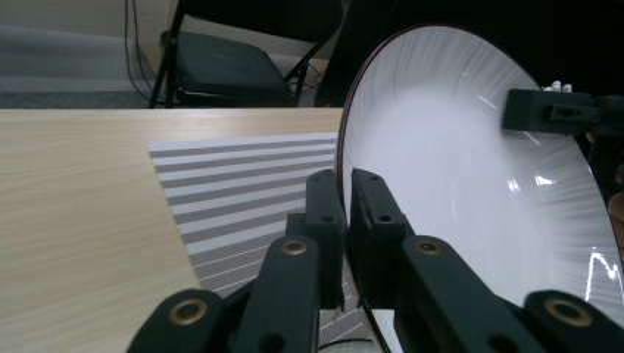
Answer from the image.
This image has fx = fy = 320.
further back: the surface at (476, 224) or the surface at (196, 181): surface at (196, 181)
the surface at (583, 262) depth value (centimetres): 18.3
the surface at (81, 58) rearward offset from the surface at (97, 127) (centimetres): 114.4
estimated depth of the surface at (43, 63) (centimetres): 135.9
